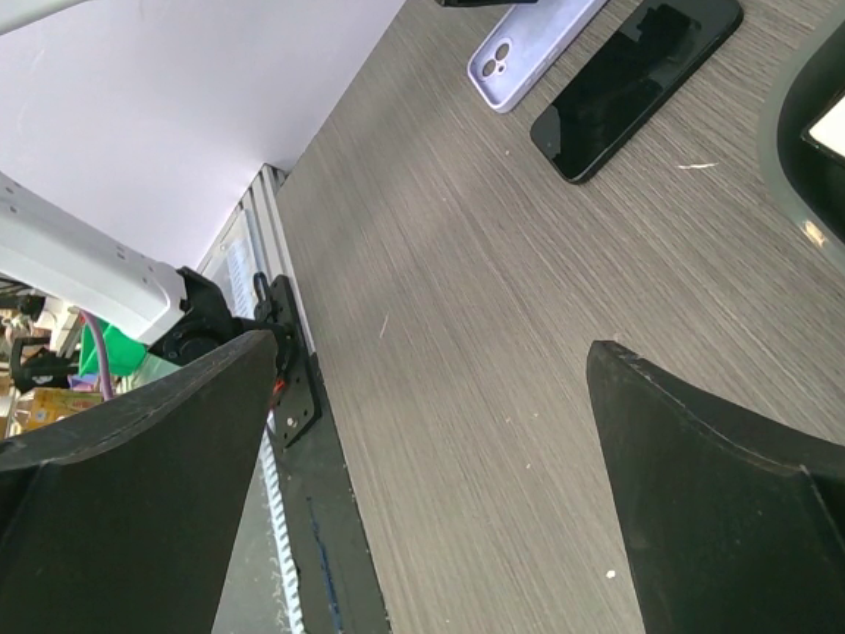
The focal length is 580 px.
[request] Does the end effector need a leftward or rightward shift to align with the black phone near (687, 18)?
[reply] Right.
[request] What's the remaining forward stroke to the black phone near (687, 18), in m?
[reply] 0.277 m.
